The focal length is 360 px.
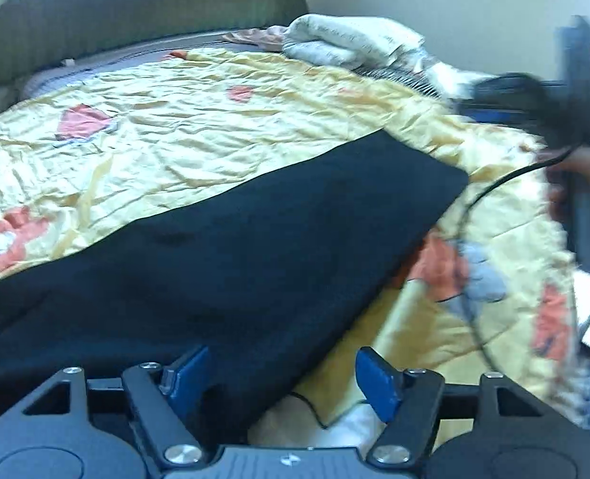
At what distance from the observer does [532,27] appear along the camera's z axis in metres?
1.25

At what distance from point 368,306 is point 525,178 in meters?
0.37

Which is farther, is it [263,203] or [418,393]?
[263,203]

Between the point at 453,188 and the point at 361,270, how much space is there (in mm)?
167

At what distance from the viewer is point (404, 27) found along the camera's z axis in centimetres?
108.6

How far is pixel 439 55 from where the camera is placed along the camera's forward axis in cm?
164.0

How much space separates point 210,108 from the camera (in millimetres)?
483

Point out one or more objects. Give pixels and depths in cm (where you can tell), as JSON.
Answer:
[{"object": "black cable", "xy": [460, 230]}, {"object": "yellow flowered bedspread", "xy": [179, 126], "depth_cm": 42.4}, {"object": "dark green headboard", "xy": [113, 12], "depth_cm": 112.7}, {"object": "black pants", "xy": [217, 259], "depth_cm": 23.7}]

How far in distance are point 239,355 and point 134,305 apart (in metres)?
0.08

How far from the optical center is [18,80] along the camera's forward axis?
37.03 inches

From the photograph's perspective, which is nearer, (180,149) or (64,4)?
(180,149)

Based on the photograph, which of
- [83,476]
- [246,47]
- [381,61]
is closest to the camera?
[83,476]

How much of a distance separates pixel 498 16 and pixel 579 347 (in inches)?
73.65

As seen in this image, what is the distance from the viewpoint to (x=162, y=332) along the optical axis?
185 millimetres

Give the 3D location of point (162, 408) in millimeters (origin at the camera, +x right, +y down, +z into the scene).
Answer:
(-31, 39, 73)

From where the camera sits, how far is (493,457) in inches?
2.01

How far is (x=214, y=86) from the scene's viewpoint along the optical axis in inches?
22.57

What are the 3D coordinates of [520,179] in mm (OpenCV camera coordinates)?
(308, -88, 410)
